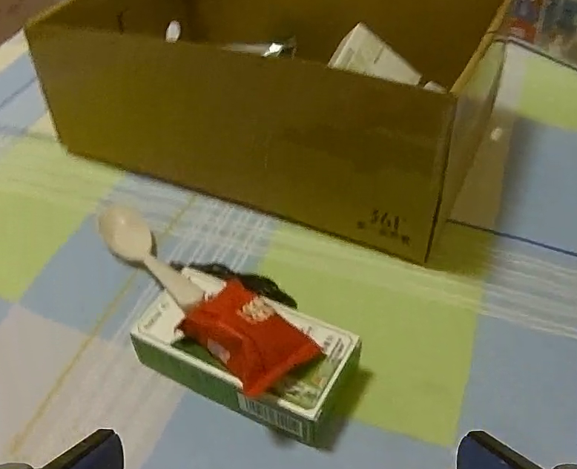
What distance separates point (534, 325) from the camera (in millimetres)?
322

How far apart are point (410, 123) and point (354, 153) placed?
4.4 centimetres

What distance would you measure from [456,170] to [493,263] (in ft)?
0.228

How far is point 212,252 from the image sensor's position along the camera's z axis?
1.232 ft

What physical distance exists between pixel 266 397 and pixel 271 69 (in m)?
0.181

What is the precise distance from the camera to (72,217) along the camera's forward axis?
407 mm

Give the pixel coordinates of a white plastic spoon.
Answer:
(143,254)

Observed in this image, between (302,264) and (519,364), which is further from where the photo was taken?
(302,264)

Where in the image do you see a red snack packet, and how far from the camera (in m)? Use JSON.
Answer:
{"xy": [251, 340], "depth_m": 0.259}

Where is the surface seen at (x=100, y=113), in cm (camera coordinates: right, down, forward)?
(-14.6, -9.8, 41.0)

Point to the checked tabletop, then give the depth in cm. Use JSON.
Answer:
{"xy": [529, 354], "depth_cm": 30.7}

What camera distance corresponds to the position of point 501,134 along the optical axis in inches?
18.32

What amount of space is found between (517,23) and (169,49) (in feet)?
1.458

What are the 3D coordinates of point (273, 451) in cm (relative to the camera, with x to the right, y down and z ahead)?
(-0.8, 11.1, 26.9)

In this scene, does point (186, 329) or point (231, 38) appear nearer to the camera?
point (186, 329)

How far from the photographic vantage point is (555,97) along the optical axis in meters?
0.516

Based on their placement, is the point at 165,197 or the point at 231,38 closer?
the point at 165,197

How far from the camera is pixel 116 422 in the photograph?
0.926 ft

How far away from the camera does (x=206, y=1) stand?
0.542 m

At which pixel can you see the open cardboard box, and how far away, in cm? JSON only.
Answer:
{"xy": [262, 139], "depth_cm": 35.1}

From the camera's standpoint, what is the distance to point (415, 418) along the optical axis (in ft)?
0.921
